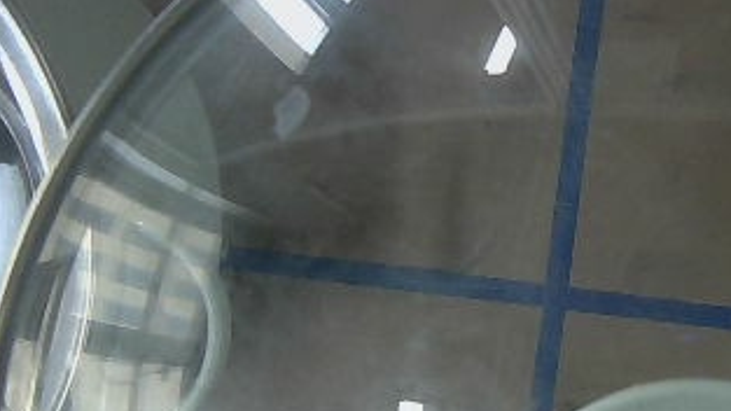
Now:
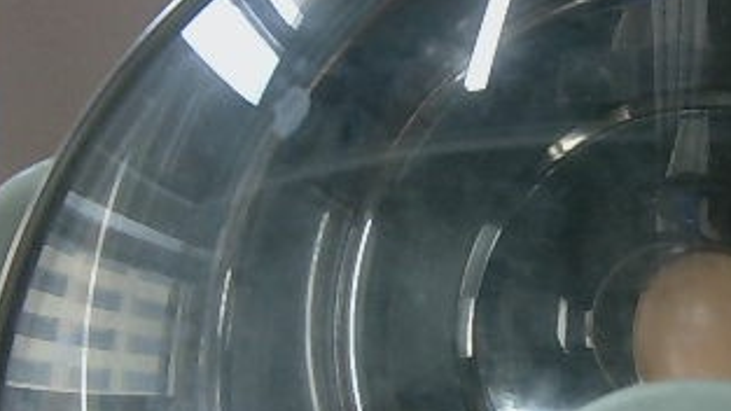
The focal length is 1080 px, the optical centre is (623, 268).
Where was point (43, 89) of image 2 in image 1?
out of view
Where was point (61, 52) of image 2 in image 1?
out of view
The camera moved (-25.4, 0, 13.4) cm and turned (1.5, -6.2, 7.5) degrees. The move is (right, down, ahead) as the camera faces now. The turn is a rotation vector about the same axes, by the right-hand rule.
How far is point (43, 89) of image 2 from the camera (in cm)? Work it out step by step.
Same point in image 1: out of view, so can't triangulate
Estimated depth ≈ 33.0 cm
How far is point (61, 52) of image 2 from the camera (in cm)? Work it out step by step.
Same point in image 1: out of view, so can't triangulate
Estimated depth ≈ 32.8 cm
